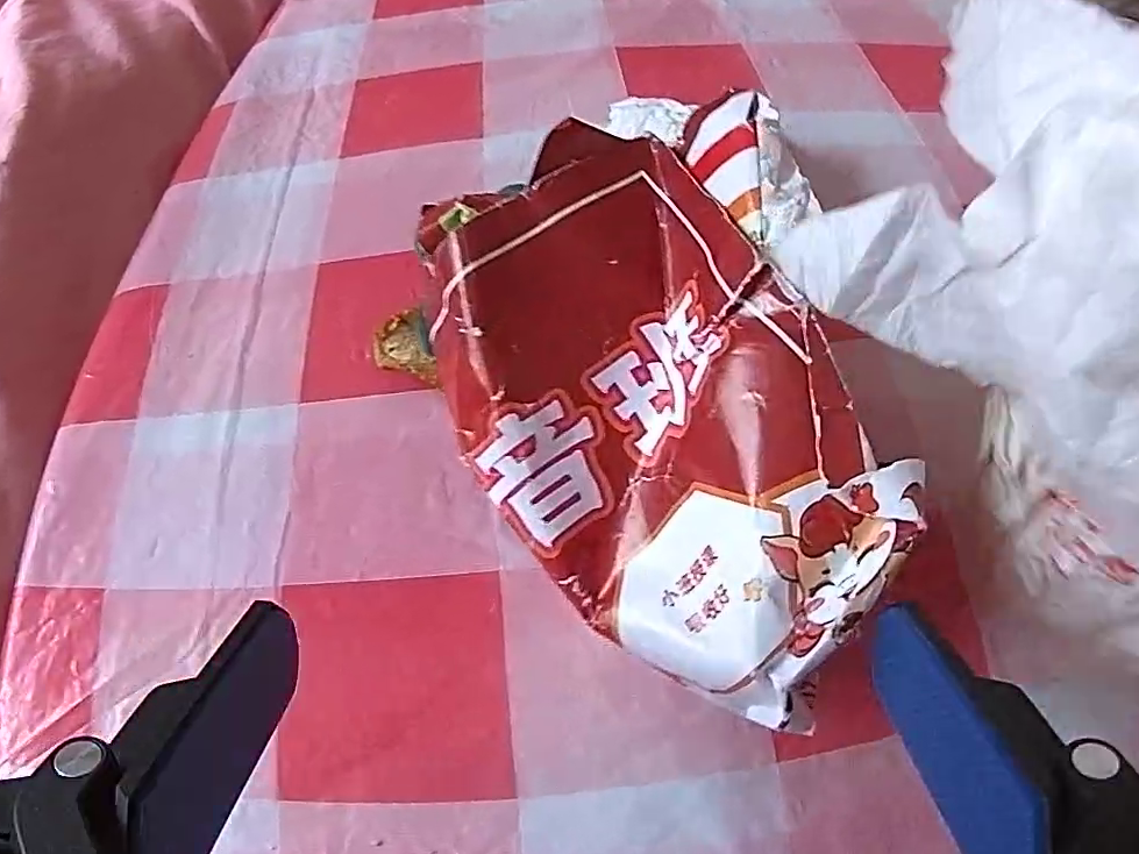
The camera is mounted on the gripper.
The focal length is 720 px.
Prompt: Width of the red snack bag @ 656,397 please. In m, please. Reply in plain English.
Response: In reality, the red snack bag @ 656,397 is 0.071 m wide.

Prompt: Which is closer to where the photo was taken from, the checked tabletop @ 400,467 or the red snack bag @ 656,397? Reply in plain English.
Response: For the checked tabletop @ 400,467 versus the red snack bag @ 656,397, closer to the camera is the red snack bag.

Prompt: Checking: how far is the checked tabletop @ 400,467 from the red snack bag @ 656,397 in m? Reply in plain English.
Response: Between the checked tabletop @ 400,467 and the red snack bag @ 656,397, the distance is 0.078 m.

